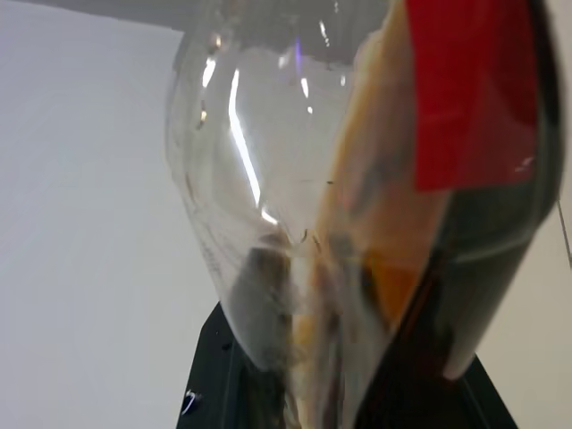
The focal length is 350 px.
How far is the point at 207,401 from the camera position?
0.059 metres

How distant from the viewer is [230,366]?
2.55 inches

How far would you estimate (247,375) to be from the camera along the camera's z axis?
0.064 meters

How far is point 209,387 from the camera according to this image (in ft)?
0.200

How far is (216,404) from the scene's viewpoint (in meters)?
0.058

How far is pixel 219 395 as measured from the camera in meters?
0.059
